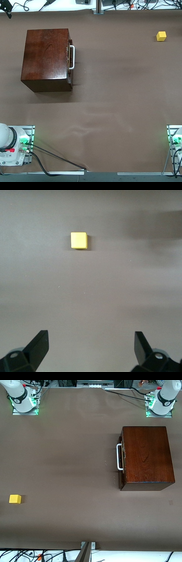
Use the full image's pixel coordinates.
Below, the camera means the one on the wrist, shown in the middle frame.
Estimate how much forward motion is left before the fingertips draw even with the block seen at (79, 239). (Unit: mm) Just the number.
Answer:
336
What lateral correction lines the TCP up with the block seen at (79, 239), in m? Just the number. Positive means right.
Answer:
-0.063
